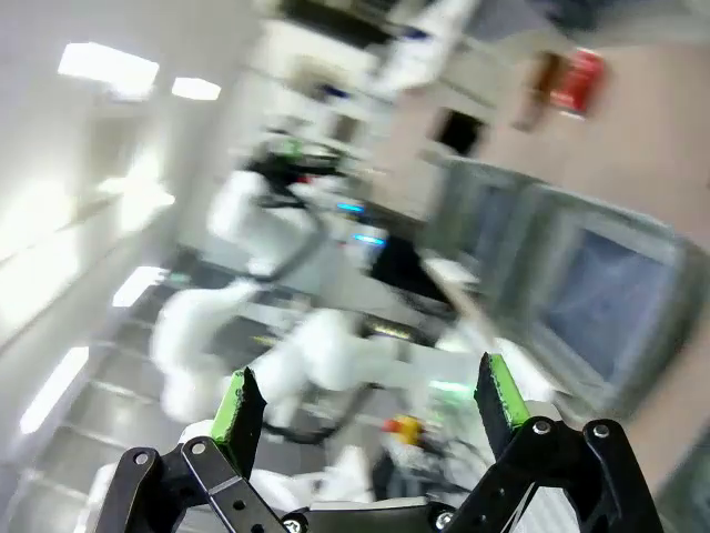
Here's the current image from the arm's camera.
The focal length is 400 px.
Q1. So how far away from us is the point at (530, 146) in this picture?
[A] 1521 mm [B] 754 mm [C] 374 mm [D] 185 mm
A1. [B] 754 mm

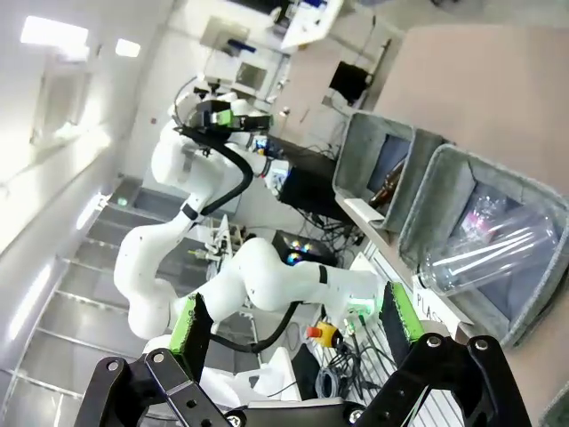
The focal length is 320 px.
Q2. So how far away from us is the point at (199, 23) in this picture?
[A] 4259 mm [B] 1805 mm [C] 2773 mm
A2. [A] 4259 mm

